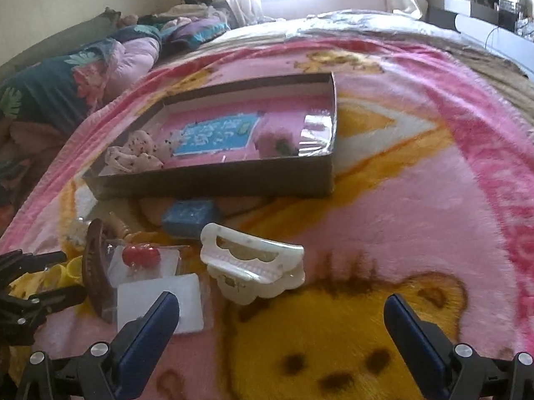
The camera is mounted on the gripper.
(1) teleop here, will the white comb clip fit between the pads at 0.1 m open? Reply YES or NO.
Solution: YES.
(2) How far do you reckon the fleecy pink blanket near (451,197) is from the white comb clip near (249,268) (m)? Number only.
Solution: 0.176
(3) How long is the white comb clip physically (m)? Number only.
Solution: 0.069
